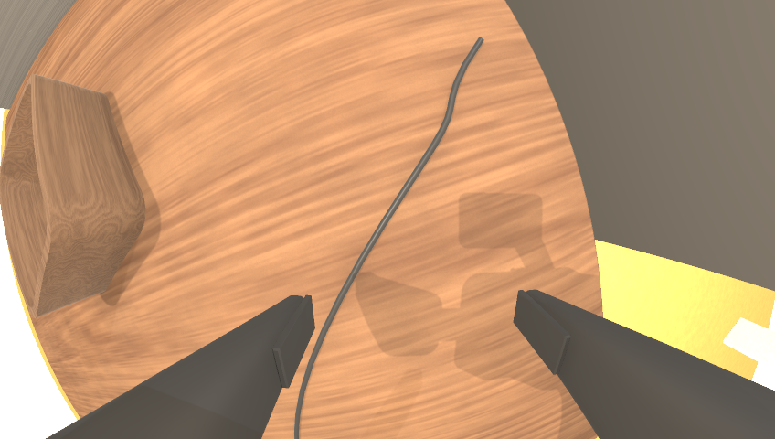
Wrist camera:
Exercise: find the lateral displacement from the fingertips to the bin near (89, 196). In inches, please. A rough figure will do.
Left 7 inches
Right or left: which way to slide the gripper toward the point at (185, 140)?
Left
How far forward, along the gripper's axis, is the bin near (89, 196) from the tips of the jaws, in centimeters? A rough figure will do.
Approx. 1 centimeter
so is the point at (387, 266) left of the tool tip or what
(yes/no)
Yes
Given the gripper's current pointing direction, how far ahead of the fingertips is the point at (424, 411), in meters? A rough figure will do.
Approx. 0.04 meters
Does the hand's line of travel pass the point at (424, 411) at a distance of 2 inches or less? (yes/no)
No
